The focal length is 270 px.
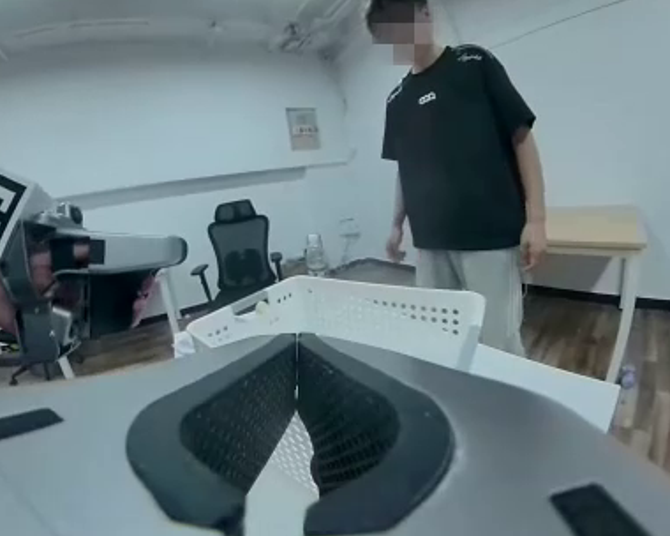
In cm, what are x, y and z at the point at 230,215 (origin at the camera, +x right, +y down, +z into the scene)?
(-86.3, -41.0, 205.8)

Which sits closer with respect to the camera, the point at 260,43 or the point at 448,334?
the point at 448,334

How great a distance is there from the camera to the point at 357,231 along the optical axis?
12.254 ft

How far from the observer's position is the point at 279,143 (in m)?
2.89

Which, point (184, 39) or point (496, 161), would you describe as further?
point (184, 39)

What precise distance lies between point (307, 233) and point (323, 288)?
2.88m

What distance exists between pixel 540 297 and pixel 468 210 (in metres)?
1.88

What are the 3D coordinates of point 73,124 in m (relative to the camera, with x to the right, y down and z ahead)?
(-2.542, -1.272, 1.600)

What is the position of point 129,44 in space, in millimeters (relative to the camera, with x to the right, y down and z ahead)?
(-2147, -2265, 1663)

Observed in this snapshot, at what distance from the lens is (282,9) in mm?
2093

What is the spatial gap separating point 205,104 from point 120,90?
934 millimetres

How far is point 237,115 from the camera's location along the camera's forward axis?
8.301ft

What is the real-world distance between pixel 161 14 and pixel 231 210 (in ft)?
7.08

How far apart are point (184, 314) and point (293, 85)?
306.8cm

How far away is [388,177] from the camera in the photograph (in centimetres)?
307.4

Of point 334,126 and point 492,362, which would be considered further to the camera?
point 334,126

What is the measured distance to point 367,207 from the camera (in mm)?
3496

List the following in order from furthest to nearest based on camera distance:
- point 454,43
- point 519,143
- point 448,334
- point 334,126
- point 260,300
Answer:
point 334,126
point 454,43
point 519,143
point 260,300
point 448,334

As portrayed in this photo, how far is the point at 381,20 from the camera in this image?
0.62 m

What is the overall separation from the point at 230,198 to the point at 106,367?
2056 millimetres

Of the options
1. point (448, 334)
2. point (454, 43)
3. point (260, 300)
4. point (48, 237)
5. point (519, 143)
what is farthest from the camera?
point (454, 43)

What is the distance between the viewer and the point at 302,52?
277.0cm

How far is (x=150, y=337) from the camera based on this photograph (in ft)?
7.43
